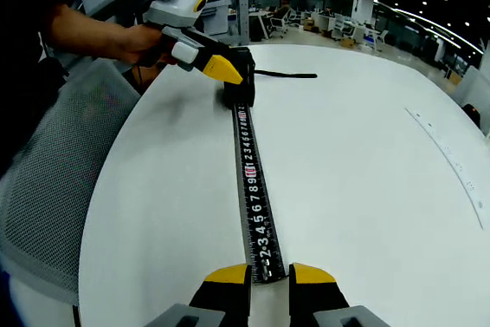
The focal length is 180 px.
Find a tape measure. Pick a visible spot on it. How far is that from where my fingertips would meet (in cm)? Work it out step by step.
Where the fingertips would meet: at (276, 258), depth: about 12.5 cm
Tape measure: at (257, 222), depth: about 14.5 cm
Forward = object depth - fingertip depth = 14.5 - 12.5 = 2.0 cm
Right of the fingertips: about -1.5 cm
Down from the fingertips: about -2.3 cm
Straight-line distance = sqrt(forward^2 + right^2 + down^2) = sqrt(2.0^2 + (-1.5)^2 + (-2.3)^2) = 3.4 cm
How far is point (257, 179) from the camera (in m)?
0.174
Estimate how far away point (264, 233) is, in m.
0.139
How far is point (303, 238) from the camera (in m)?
0.151
